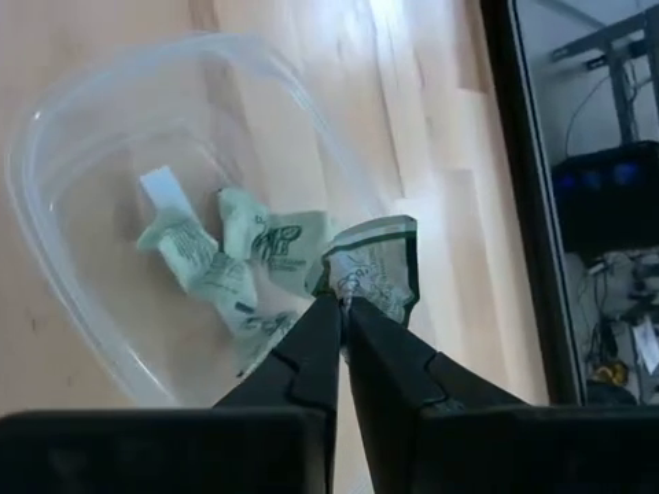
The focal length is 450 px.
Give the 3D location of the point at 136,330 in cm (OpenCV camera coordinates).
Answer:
(-6.4, 2.7, 14.4)

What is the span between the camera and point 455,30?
0.302 meters

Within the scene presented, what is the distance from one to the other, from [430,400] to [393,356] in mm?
14

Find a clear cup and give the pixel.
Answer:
(65,124)

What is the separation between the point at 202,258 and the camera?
0.150 m

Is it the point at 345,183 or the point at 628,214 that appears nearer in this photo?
the point at 345,183

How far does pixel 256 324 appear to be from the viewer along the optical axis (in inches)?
6.25

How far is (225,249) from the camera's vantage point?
0.512 feet

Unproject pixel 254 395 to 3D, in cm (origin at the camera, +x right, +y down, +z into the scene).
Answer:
(-1.0, 2.1, 6.2)

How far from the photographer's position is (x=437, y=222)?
0.263 metres

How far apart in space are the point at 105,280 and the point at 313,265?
70mm

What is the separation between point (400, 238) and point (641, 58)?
3.122 meters

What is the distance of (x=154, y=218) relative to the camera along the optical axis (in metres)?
0.153

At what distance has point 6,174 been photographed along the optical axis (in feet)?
0.410

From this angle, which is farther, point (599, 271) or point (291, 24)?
point (599, 271)

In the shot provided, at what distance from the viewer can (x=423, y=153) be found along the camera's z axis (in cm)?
26.2

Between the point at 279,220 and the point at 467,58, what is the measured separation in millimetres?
211

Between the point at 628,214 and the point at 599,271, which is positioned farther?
the point at 599,271
